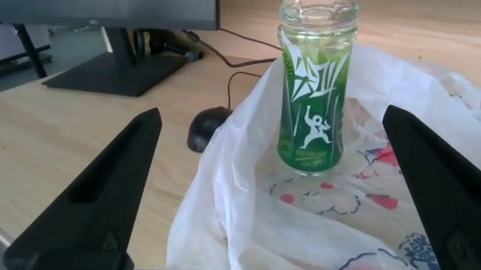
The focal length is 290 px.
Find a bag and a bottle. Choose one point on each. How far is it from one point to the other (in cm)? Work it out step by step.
Bag: at (263, 221), depth ≈ 26.2 cm
Bottle: at (318, 30), depth ≈ 22.6 cm
Offset in the image plane ≈ 16.7 cm
Depth offset = 26.2 − 22.6 = 3.6 cm
Distance = √(offset in the image plane² + depth offset²) = √(16.7² + 3.6²) = 17.1 cm
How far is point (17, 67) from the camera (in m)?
1.016
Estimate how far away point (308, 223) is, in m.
0.264
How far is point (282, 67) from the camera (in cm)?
32.3
